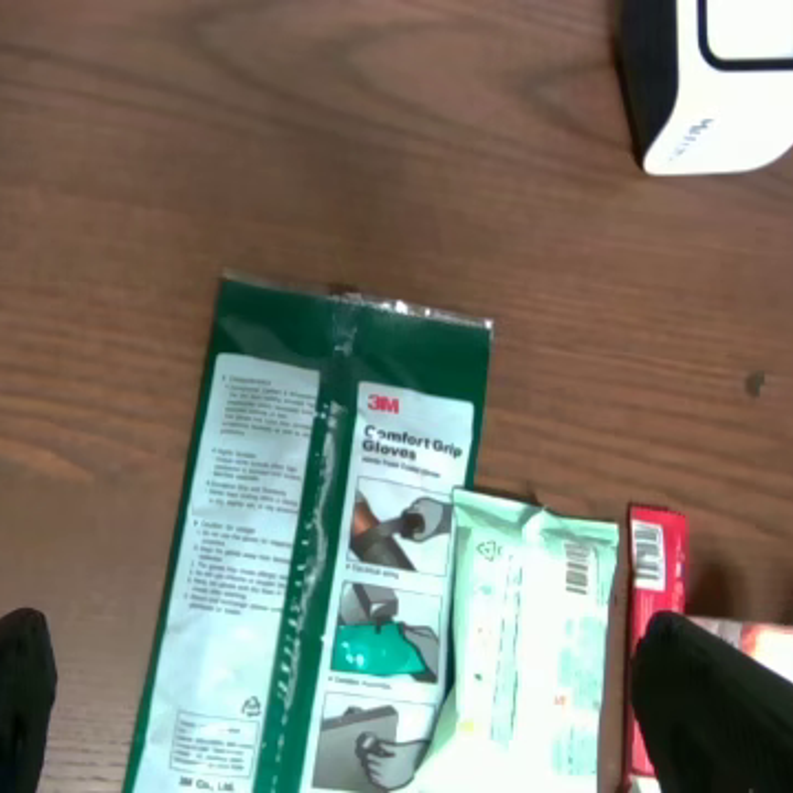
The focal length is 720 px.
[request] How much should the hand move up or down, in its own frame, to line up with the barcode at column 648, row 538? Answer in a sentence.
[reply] The gripper's vertical error to the barcode at column 648, row 538, expressed in its own frame, is 0.146 m down.
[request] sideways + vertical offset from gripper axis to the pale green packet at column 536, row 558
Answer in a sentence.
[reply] The alignment correction needed for the pale green packet at column 536, row 558 in gripper coordinates is 0.091 m to the right and 0.139 m down.
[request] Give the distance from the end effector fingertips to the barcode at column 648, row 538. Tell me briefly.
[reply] Estimated at 0.303 m.
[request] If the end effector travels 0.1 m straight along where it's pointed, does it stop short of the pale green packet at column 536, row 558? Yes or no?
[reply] Yes
